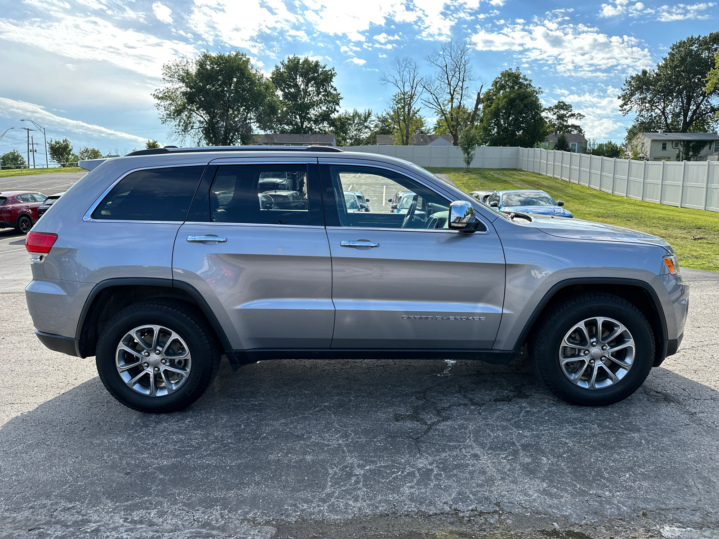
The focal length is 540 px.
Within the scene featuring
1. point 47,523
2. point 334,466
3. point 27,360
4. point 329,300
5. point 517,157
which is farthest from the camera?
point 517,157

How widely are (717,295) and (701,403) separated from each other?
461cm

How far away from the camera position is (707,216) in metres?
22.3

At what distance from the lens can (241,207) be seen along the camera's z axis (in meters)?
3.99

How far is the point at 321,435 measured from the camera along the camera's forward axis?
3684mm

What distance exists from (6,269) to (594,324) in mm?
11678

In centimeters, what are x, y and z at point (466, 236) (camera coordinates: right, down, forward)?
(77, -24, 389)

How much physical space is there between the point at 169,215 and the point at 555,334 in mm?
2952

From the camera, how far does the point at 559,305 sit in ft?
13.1

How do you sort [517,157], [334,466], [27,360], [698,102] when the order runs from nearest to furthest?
[334,466]
[27,360]
[517,157]
[698,102]

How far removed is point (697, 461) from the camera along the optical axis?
329 cm

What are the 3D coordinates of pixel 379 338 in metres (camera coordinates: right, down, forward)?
(0.15, 0.51, 3.95)

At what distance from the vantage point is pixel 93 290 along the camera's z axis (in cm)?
391

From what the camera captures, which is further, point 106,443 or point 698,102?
point 698,102

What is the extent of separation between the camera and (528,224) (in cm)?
411

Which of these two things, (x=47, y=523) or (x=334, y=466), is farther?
(x=334, y=466)

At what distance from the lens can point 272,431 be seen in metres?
3.74

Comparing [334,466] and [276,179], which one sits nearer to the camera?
[334,466]

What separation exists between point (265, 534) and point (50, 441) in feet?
6.34

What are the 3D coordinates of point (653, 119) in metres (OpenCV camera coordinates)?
(42.43, -21.68, 78.00)

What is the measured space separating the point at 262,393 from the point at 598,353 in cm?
263

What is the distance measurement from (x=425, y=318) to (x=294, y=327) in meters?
0.95

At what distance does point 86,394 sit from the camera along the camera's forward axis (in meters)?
4.50
